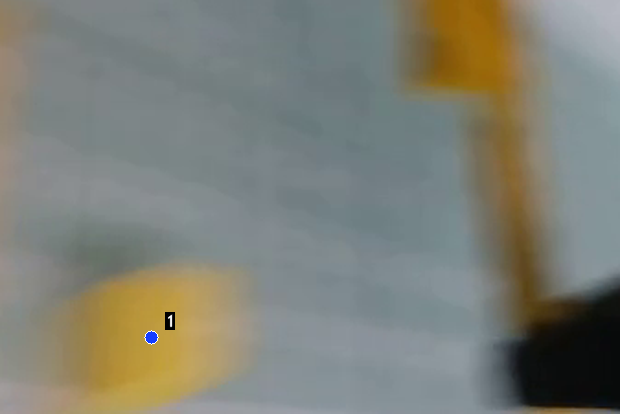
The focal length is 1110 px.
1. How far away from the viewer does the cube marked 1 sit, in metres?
0.454
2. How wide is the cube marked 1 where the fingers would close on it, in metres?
0.056
